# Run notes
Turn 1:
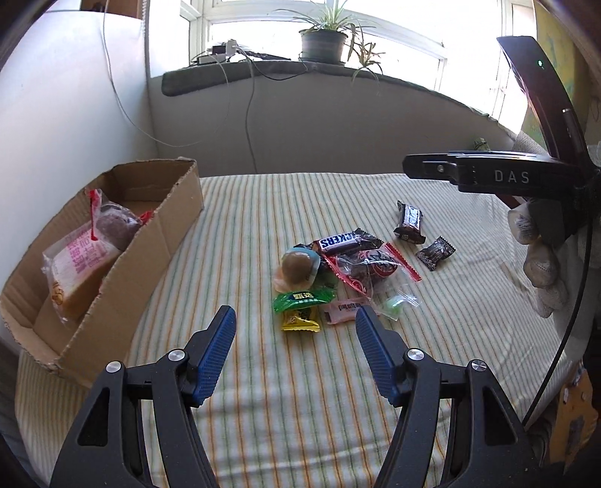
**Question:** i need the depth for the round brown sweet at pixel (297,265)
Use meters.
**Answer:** 0.193

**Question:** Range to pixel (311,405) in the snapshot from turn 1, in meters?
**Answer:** 0.126

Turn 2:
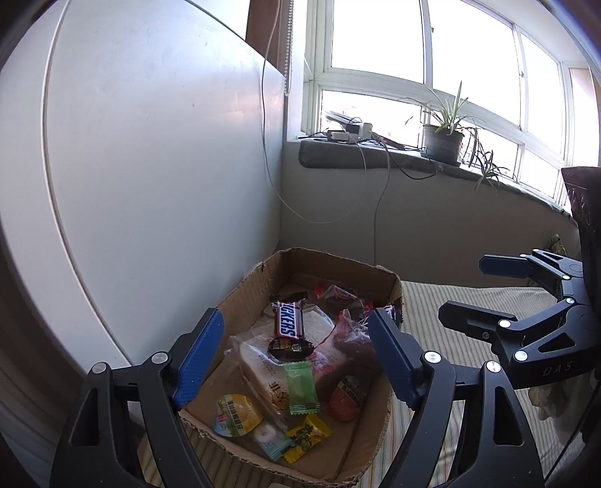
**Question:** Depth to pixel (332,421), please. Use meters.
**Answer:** 0.164

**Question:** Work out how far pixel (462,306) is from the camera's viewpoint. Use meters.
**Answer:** 0.109

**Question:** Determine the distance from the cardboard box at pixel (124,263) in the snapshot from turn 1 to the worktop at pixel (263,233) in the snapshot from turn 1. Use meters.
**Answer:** 0.147

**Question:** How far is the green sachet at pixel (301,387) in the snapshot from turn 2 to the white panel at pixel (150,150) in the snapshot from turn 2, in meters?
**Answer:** 0.229

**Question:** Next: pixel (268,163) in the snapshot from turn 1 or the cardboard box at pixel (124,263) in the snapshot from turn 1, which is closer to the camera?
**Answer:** cardboard box at pixel (124,263) in the snapshot from turn 1

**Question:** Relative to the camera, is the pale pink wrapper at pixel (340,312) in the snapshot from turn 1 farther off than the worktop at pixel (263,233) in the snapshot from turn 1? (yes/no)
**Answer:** no

